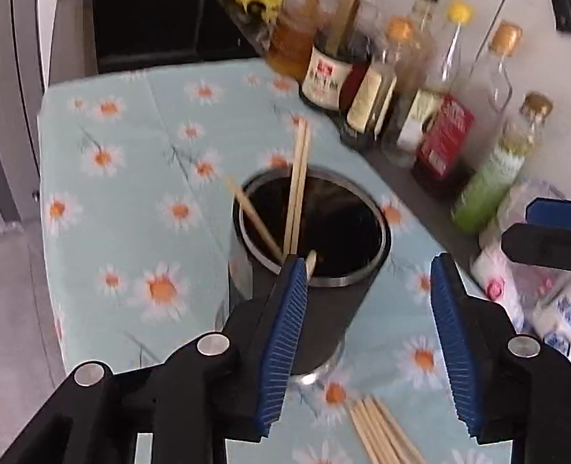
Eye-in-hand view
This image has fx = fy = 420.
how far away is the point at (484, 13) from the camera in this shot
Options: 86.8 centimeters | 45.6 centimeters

45.6 centimeters

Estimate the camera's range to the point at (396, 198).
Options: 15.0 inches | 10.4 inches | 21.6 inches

21.6 inches

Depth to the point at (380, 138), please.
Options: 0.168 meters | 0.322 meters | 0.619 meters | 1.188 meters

0.619 meters

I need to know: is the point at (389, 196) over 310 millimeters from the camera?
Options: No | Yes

Yes

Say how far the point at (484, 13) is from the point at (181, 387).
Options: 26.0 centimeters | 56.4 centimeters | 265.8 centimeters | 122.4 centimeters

56.4 centimeters

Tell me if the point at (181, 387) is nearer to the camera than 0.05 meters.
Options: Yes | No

No

